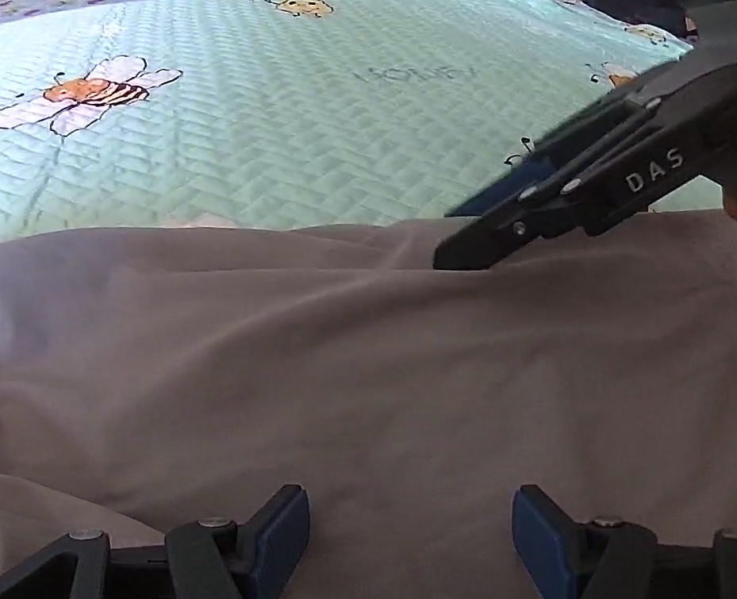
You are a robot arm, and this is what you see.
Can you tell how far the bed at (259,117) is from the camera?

The distance between the lens and the bed at (259,117) is 396 mm.

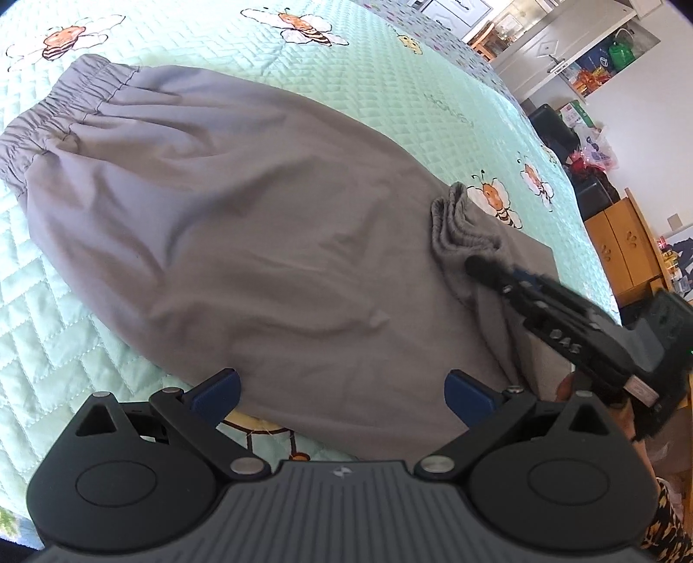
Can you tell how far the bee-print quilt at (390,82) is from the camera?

The distance between the lens and the bee-print quilt at (390,82) is 395 mm.

